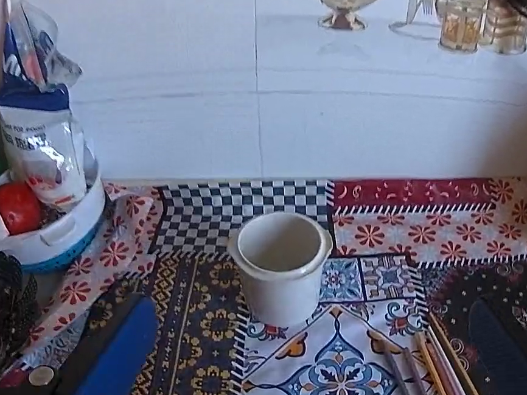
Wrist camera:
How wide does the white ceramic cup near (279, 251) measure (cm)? 8.8 centimeters
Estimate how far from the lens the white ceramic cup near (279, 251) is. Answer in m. 0.388 meters
